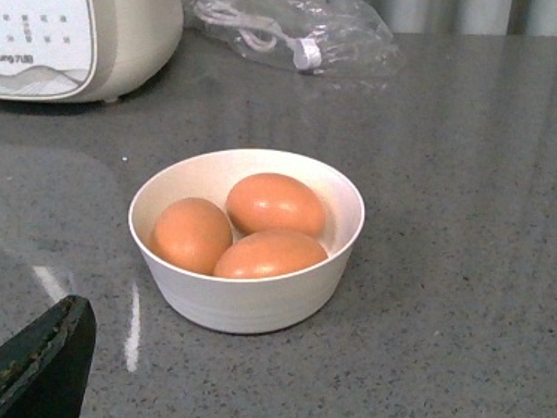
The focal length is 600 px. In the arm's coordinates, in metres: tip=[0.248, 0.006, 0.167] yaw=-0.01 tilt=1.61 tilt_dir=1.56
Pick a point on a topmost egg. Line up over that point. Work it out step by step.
Topmost egg: at (269, 200)
Where the gripper would land: below the image
Offset right in the image ≈ -0.013 m
Offset up in the image ≈ 0.205 m
Image right, in the arm's axes = (cos(yaw), sin(yaw)) = (cos(-0.01), sin(-0.01)) = (1.000, -0.010)
Image up, in the arm's axes = (-sin(yaw), cos(yaw)) = (0.010, 1.000)
Move = offset right * image right + offset up * image up = -0.013 * (1.000, -0.010) + 0.205 * (0.010, 1.000) = (-0.011, 0.205) m
New position = tip + move = (0.248, 0.006) + (-0.011, 0.205) = (0.237, 0.211) m
Length of the move = sqrt((-0.011)^2 + 0.205^2) = 0.205 m
Lined up before the move (within 0.02 m)? 0.205 >= 0.02, so no
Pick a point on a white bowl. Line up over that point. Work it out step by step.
White bowl: at (223, 305)
Where the gripper would land: below the image
Offset right in the image ≈ -0.033 m
Offset up in the image ≈ 0.132 m
Image right, in the arm's axes = (cos(yaw), sin(yaw)) = (cos(-0.01), sin(-0.01)) = (1.000, -0.010)
Image up, in the arm's axes = (-sin(yaw), cos(yaw)) = (0.010, 1.000)
Move = offset right * image right + offset up * image up = -0.033 * (1.000, -0.010) + 0.132 * (0.010, 1.000) = (-0.032, 0.132) m
New position = tip + move = (0.248, 0.006) + (-0.032, 0.132) = (0.216, 0.138) m
Length of the move = sqrt((-0.032)^2 + 0.132^2) = 0.136 m
Lined up before the move (within 0.02 m)? 0.136 >= 0.02, so no
